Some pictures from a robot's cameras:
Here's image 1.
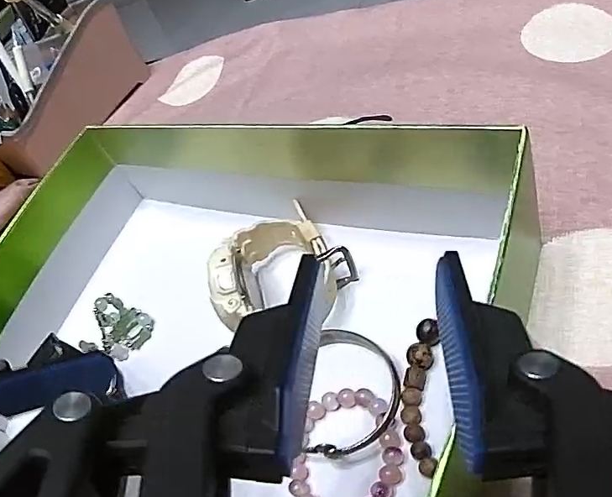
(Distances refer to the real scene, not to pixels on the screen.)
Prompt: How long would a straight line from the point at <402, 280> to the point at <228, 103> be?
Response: 0.236 m

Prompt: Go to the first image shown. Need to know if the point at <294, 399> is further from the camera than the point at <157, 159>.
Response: No

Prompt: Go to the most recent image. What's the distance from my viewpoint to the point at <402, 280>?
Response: 0.241 m

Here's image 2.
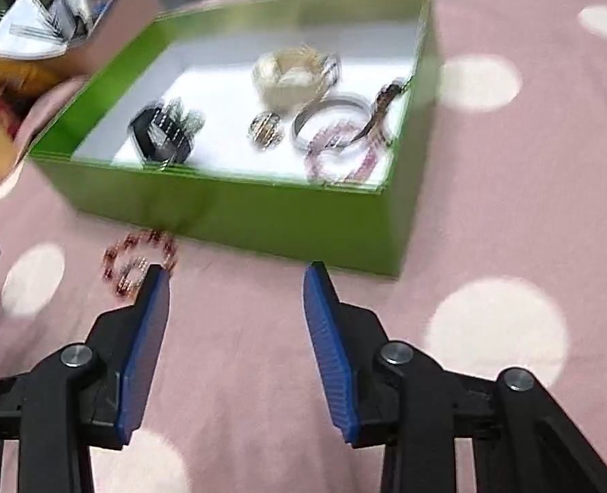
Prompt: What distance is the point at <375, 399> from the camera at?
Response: 0.077 m

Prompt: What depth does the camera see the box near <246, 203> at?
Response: 0.204 m

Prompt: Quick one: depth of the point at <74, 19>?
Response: 0.440 m

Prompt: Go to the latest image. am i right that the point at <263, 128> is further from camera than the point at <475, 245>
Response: Yes

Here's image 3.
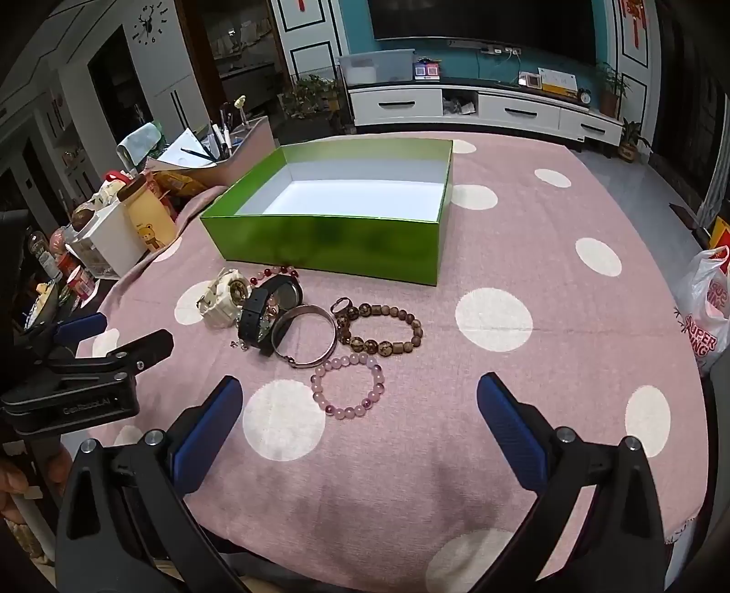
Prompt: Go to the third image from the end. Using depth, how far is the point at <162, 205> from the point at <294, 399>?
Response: 0.286 m

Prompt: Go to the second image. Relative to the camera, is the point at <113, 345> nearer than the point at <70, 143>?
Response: Yes

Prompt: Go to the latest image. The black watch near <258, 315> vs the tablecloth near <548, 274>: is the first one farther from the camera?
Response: No

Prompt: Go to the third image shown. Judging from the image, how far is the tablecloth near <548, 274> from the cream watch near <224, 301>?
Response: 0.331 m

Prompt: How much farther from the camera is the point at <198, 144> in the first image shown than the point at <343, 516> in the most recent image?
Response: 0.124 m

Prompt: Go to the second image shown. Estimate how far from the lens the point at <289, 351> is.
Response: 0.215 m

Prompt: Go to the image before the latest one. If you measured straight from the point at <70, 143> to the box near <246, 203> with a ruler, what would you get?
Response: 0.204 m

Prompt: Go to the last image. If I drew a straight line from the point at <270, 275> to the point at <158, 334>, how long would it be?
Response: 0.176 m

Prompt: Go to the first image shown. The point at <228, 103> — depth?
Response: 0.405 m

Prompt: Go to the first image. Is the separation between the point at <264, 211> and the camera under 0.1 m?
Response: No

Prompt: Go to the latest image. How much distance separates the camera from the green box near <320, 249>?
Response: 0.272 m

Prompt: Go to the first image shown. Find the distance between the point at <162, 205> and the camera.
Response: 0.352 m

